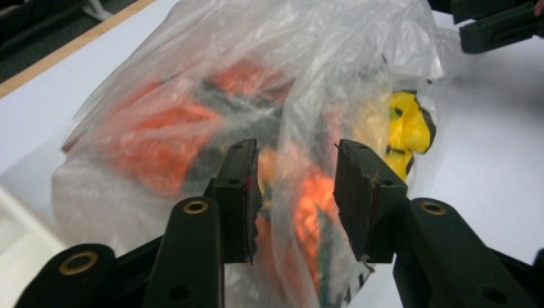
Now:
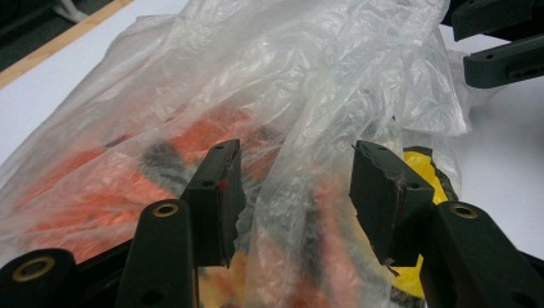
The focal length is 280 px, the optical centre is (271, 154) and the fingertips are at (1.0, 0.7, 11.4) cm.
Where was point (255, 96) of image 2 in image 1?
[283, 44]
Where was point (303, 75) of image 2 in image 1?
[318, 30]
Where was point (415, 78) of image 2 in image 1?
[403, 35]
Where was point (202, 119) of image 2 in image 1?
[245, 55]
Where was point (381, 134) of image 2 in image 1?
[376, 75]
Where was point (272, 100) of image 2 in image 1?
[294, 48]
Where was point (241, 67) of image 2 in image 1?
[272, 23]
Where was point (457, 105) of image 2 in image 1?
[435, 55]
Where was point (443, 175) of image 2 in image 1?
[425, 111]
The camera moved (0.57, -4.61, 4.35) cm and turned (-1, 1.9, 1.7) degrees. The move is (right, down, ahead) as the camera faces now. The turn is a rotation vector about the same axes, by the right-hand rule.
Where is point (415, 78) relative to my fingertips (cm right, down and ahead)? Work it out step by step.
In image 1: (403, 35)
Lens distortion: small
Without the rotation = (403, 35) rotated by (1, -1.9, -1.7) degrees = (389, 27)
Parallax in y = 27 - 78 = -51 px
Pixels from centre = 27 - 154 = -127 px
Depth = (focal length × move down - pixels from centre × move ahead) / parallax = (280 × (-4.61) - (-127) × 4.35) / (-51) = (-1290.8 - (-552.45)) / (-51) = -738.35 / (-51) = 14.5 cm
Right of the camera = (x - centre x) × depth / focal length = (415 - 271) × 14.5 / 280 = 7.5 cm
Down from the camera = (y - centre y) × depth / focal length = (78 - 154) × 14.5 / 280 = -3.9 cm
From the fingertips = (right, down, depth) - fingertips = (7.5, -3.9, 14.5) - (1.0, 0.7, 11.4) = (6.5, -4.6, 3.1) cm
Between the fingers? no
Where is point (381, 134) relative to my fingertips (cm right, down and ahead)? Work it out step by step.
In image 1: (376, 75)
Lens distortion: small
Without the rotation = (376, 75) rotated by (1, -1.9, -1.7) degrees = (364, 68)
Parallax in y = 68 - 134 = -66 px
Pixels from centre = 68 - 154 = -86 px
Depth = (focal length × move down - pixels from centre × move ahead) / parallax = (280 × (-4.61) - (-86) × 4.35) / (-66) = (-1290.8 - (-374.1)) / (-66) = -916.7 / (-66) = 13.9 cm
Right of the camera = (x - centre x) × depth / focal length = (381 - 271) × 13.9 / 280 = 5.5 cm
Down from the camera = (y - centre y) × depth / focal length = (134 - 154) × 13.9 / 280 = -1.0 cm
From the fingertips = (right, down, depth) - fingertips = (5.5, -1.0, 13.9) - (1.0, 0.7, 11.4) = (4.5, -1.7, 2.5) cm
Between the fingers? no
